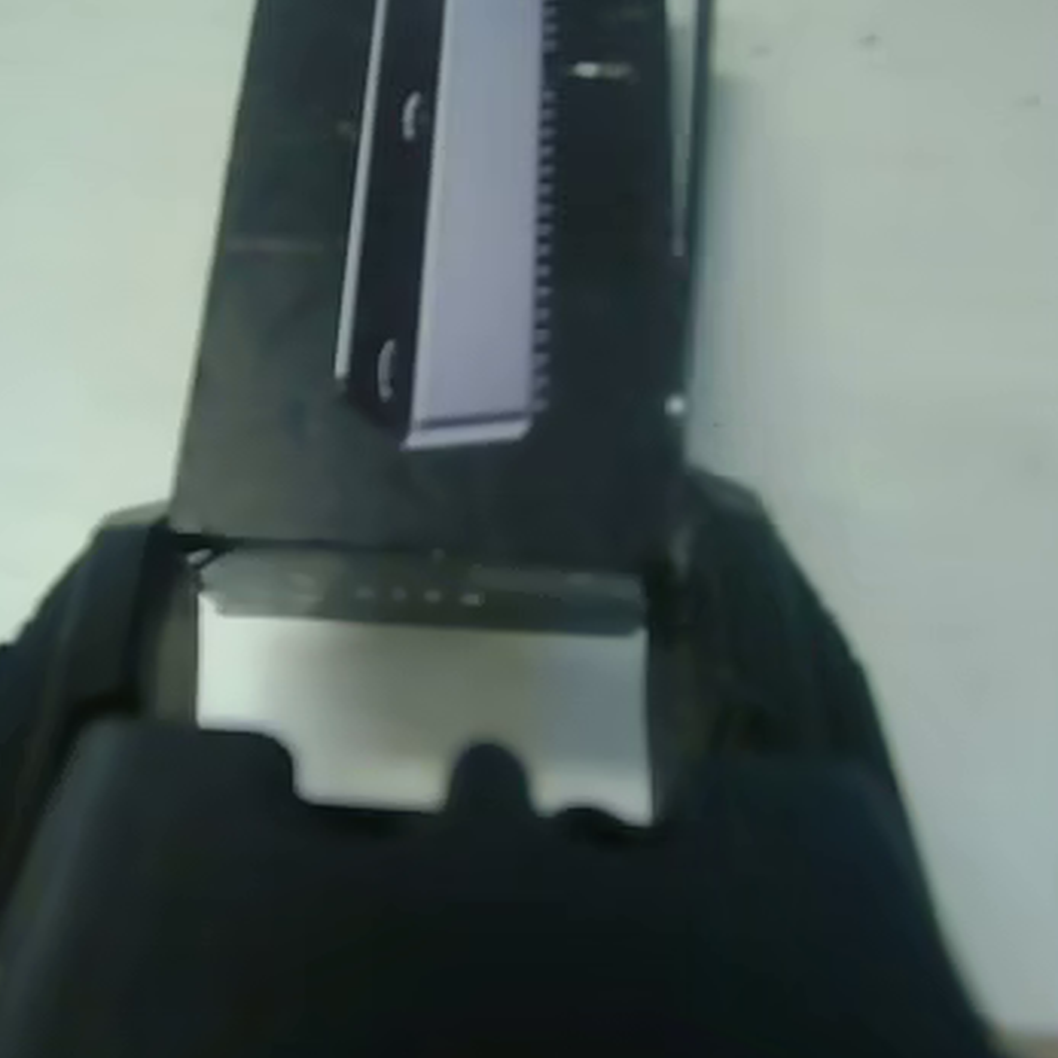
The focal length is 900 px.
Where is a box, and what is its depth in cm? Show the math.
Pixel: (440, 437)
Opposite edges: (220, 220), (686, 239)
Size in pixels = √((686 − 220)² + (239 − 220)²) = 466 px
Actual size ≈ 5.3 cm
Depth = focal length × actual size ÷ size in pixels = 900 × 5.3 ÷ 466 = 10.2 cm
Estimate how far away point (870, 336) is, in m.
0.145
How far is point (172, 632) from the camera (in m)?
0.087
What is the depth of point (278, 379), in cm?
9.6
